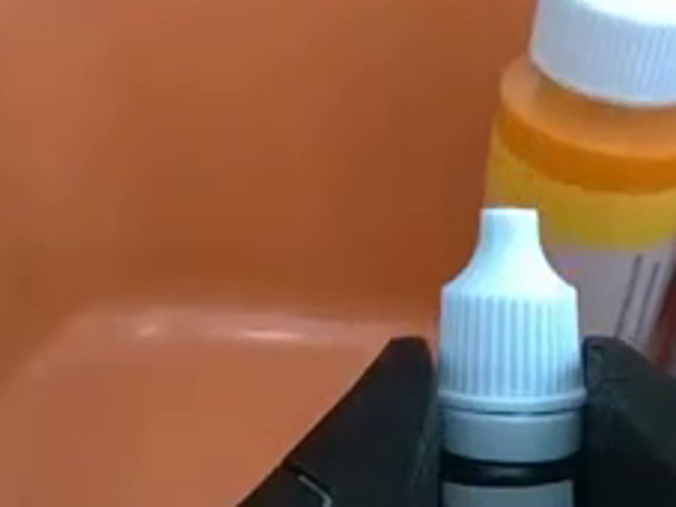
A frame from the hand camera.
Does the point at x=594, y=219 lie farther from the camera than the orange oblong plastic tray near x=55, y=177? No.
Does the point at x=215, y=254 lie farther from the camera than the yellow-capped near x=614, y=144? Yes.
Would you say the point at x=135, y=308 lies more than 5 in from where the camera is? Yes.
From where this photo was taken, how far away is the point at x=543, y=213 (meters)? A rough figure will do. About 0.15 m.
